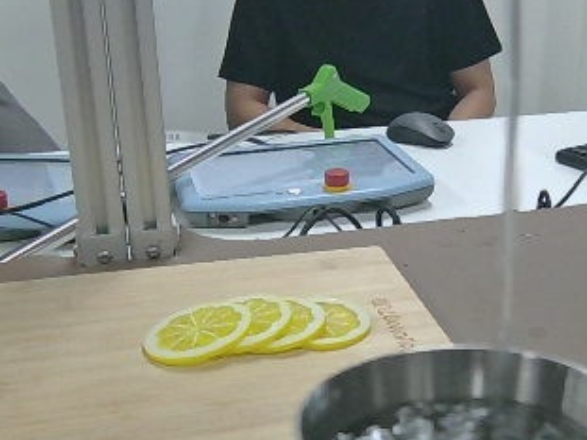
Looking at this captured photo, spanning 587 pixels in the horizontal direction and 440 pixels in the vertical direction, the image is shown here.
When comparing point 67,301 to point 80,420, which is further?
point 67,301

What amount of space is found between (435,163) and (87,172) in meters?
0.693

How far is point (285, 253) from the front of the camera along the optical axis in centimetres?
63.8

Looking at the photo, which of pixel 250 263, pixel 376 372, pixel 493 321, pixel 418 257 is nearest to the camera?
pixel 376 372

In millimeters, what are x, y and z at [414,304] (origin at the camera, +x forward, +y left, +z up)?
(521, -72, -51)

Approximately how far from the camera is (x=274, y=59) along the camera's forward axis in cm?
174.5

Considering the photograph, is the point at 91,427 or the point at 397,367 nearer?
the point at 397,367

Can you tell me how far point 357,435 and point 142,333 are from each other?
38.3cm

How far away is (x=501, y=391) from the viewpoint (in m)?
0.134

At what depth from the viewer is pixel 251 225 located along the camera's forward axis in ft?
3.245

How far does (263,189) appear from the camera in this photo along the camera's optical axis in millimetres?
1020

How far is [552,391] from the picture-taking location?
12.8 centimetres

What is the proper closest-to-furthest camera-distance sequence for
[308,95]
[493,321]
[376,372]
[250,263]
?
[376,372] < [493,321] < [250,263] < [308,95]

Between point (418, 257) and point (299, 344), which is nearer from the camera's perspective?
point (299, 344)

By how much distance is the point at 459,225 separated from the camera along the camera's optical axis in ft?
2.264

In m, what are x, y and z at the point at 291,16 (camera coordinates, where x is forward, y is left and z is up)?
(1.719, 0.002, 0.392)

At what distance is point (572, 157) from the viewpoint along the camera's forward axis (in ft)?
3.853

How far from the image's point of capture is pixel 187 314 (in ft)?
1.653

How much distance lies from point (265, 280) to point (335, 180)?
452 millimetres

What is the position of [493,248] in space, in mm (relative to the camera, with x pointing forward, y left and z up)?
(644, -149, -21)

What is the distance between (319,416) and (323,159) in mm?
1008

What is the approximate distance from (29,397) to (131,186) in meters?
0.202

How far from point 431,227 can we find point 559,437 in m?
0.568
